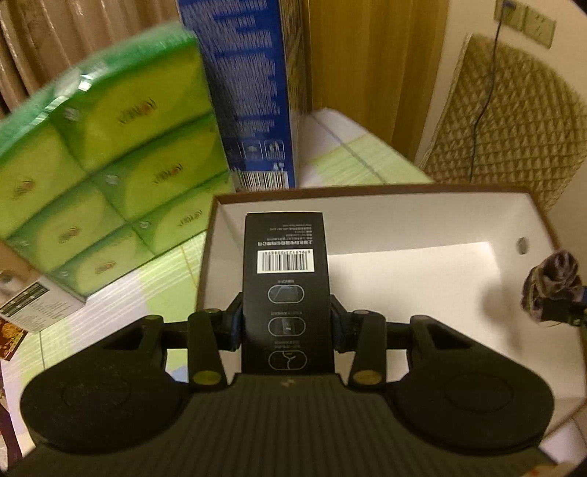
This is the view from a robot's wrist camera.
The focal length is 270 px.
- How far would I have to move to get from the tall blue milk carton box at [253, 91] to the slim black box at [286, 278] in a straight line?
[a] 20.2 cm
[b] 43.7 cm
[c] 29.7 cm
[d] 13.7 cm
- [a]
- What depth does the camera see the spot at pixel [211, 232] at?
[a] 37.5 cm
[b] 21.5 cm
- [b]
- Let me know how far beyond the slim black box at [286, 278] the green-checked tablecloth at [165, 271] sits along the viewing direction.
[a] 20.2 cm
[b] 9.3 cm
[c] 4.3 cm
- [a]
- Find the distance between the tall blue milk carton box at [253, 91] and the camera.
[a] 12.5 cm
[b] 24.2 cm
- [b]
